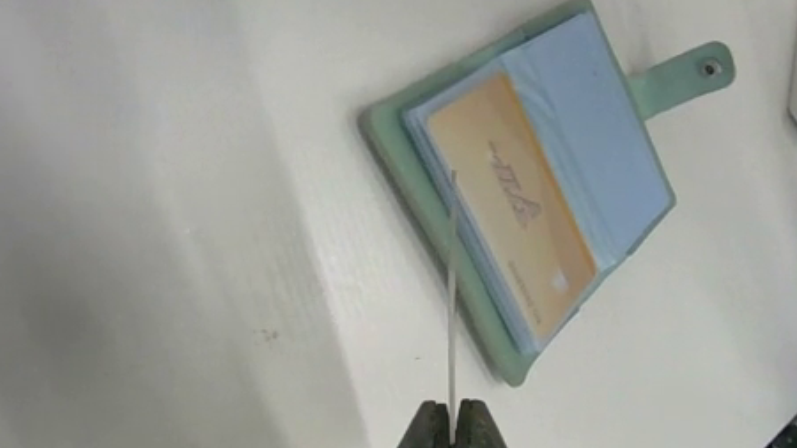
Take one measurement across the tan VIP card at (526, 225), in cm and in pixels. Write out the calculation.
Real span ≈ 8.6 cm
Edges: (464, 95), (568, 313)
Apparent span = √((568 - 464)² + (313 - 95)²) = 242 px
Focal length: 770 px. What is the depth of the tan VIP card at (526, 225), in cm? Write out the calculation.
Distance from the camera = focal length × real span / apparent span = 770 × 8.6 / 242 = 27.4 cm
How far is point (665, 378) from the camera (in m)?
0.346
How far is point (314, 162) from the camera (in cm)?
22.5
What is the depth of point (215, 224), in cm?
20.0
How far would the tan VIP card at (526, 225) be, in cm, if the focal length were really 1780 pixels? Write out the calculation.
Distance from the camera = focal length × real span / apparent span = 1780 × 8.6 / 242 = 63.3 cm
